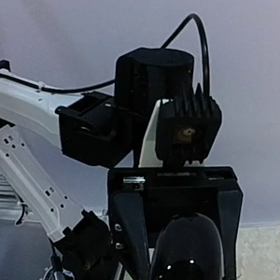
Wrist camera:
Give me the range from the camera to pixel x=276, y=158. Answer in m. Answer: I'd say 0.597 metres.
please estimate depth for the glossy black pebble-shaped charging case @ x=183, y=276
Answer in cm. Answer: Maybe 7.9 centimetres.
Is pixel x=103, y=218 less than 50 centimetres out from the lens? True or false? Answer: False
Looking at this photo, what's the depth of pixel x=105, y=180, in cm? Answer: 71.4 centimetres, roughly.
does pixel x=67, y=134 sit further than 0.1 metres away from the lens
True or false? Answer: True
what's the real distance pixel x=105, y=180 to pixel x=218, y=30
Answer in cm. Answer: Roughly 40.5 centimetres in a straight line.
